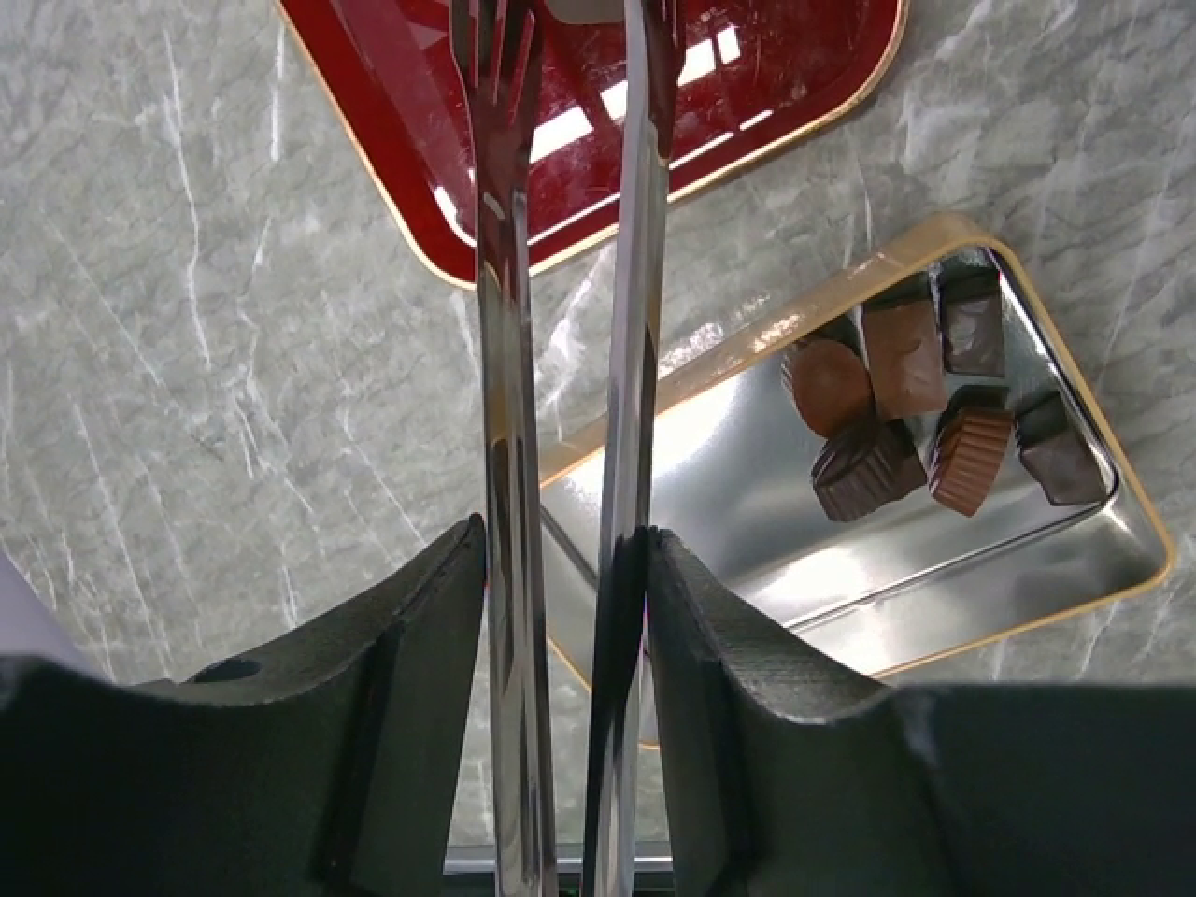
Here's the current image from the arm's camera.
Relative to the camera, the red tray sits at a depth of 21.5 cm.
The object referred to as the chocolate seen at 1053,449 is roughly 3.3 cm long.
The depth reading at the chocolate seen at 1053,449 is 21.6 cm.
